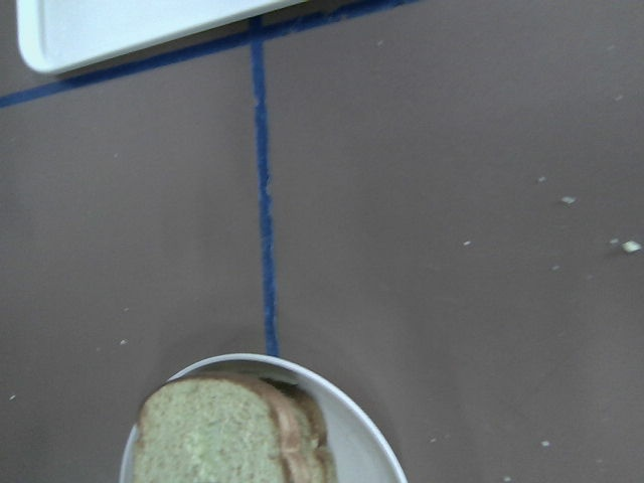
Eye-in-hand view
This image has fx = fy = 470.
Let me check the distance from point column 393, row 352 to point column 193, row 23.
a: 258 millimeters
b: 437 millimeters
Answer: a
point column 405, row 49 vs point column 8, row 338, which is further away
a: point column 405, row 49
b: point column 8, row 338
Answer: b
I want the one farther from the camera, point column 82, row 378 or point column 137, row 466.
a: point column 82, row 378
b: point column 137, row 466
Answer: a
For my depth test, please say which of point column 164, row 379 and point column 393, row 352 is the farther object.
a: point column 164, row 379
b: point column 393, row 352
Answer: a
Find the distance between point column 164, row 379 and point column 137, row 466.
a: 30 millimeters
b: 88 millimeters
c: 51 millimeters
d: 17 millimeters
Answer: b
In this picture, how far from the camera is point column 193, row 23?
a: 183 millimeters
b: 321 millimeters
Answer: b
